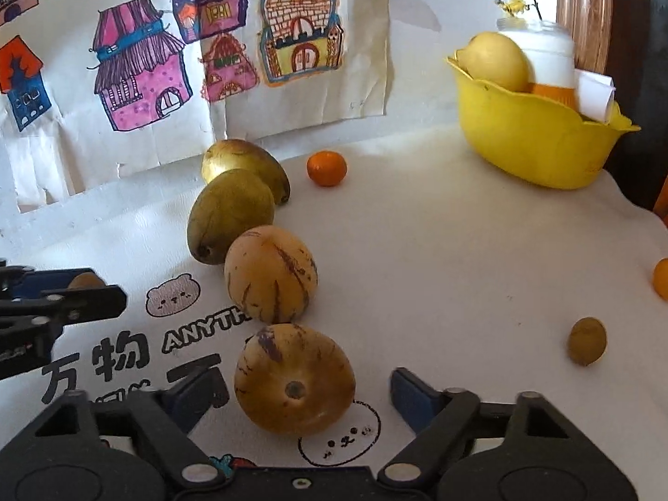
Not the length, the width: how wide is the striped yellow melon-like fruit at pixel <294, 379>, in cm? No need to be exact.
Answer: About 5 centimeters across.
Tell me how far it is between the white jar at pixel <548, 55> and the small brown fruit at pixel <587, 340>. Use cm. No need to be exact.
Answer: Looks like 24 centimeters.
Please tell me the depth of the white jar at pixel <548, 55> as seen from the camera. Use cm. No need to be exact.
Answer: It's 19 centimeters away.
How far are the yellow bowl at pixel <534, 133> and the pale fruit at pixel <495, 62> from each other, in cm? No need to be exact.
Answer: Close to 7 centimeters.
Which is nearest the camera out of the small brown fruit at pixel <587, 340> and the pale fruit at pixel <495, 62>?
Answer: The small brown fruit, I think.
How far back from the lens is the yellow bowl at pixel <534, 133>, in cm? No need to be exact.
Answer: About 22 centimeters from the camera.
